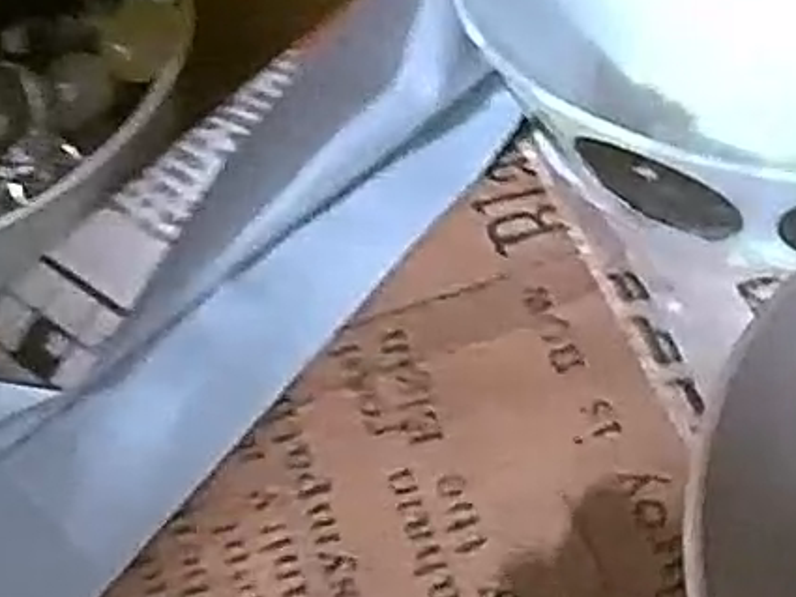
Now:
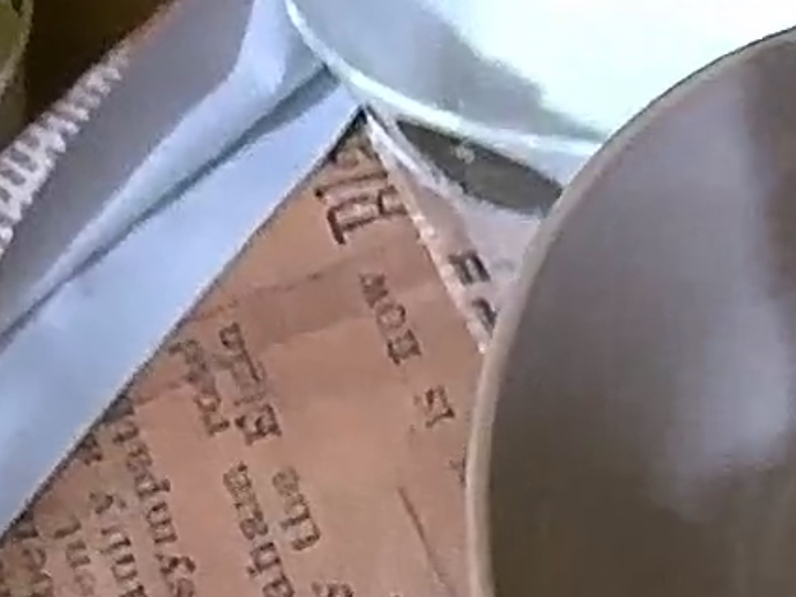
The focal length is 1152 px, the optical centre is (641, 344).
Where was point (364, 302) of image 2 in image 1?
[527, 314]
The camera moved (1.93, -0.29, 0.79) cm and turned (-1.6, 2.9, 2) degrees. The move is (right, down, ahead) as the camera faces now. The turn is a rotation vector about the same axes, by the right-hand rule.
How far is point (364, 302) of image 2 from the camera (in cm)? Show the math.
Same point in image 1: (527, 314)
Lens distortion: small
Corrected for the turn = (527, 314) rotated by (1.6, -2.9, -2) degrees = (466, 287)
Disparity in x = 466 − 364 = 102 px
Pixels from centre = 466 − 641 = -175 px
Depth = (focal length × move right − pixels from centre × move ahead) ÷ disparity = (1152 × 1.93 − (-175) × 0.79) ÷ 102 = (2223.36 − (-138.25)) ÷ 102 = 2361.61 ÷ 102 = 23.2 cm
